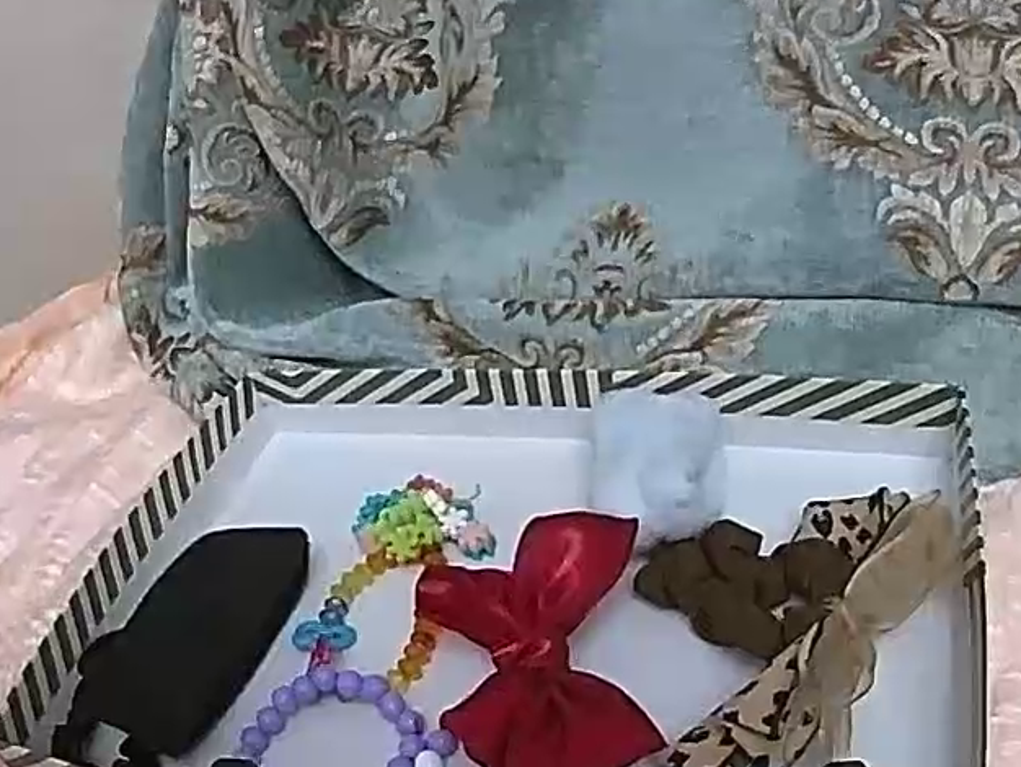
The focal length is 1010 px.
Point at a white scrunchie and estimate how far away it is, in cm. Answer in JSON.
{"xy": [662, 454], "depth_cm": 36.0}
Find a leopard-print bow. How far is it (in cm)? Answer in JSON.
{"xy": [817, 658], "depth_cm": 29.2}
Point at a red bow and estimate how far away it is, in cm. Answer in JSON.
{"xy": [540, 658], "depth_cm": 31.9}
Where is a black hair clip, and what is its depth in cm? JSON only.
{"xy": [190, 650], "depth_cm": 34.1}
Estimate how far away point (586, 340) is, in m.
0.47
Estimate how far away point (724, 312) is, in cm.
45.0
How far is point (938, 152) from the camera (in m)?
0.41
